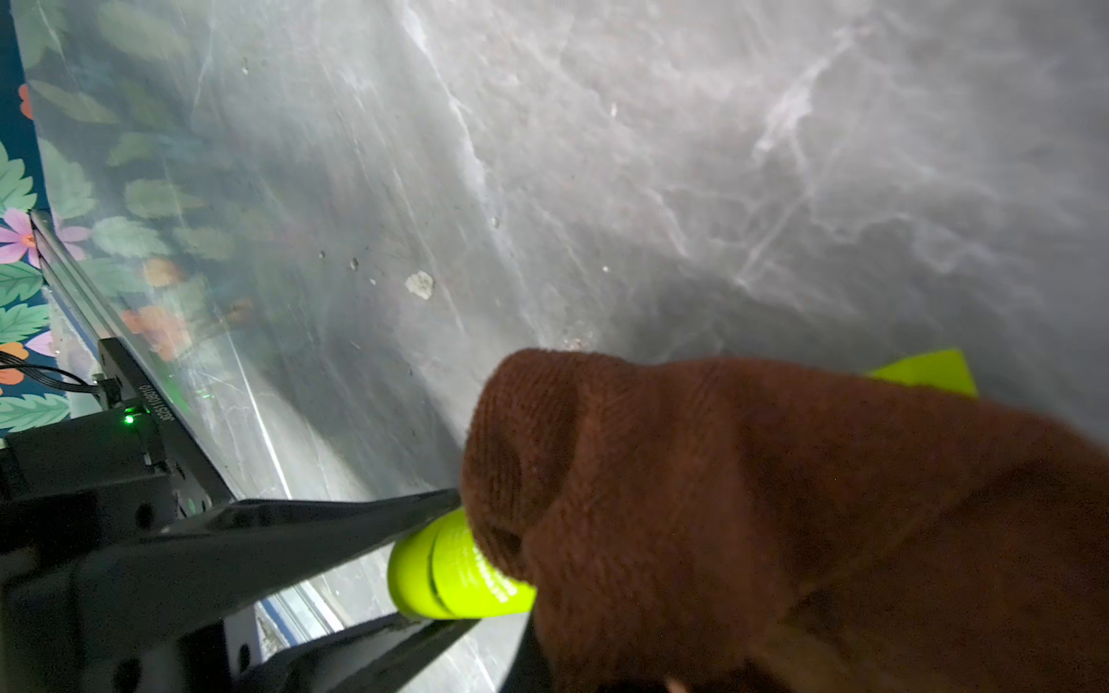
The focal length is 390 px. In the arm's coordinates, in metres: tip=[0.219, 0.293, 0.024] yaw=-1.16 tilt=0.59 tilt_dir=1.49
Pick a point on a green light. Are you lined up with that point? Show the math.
Green light: at (128, 418)
Where the gripper would land: (599, 523)
Gap right in the image ≈ -0.397 m
Gap up in the image ≈ -0.048 m, ignoring height (the point only appears above the landing spot because of the viewpoint)
Image right, in the arm's axes = (cos(yaw), sin(yaw)) = (cos(-1.16), sin(-1.16)) = (0.399, -0.917)
Image up, in the arm's axes = (-sin(yaw), cos(yaw)) = (0.917, 0.399)
Move = gap right × image right + gap up × image up = -0.397 × (0.399, -0.917) + (-0.048) × (0.917, 0.399) = (-0.202, 0.345) m
Target = tip + move = (0.219, 0.293) + (-0.202, 0.345) = (0.017, 0.638) m
Distance to move = √((-0.202)² + 0.345²) = 0.400 m
Lined up (within 0.02 m)? 0.400 ≥ 0.02, so no
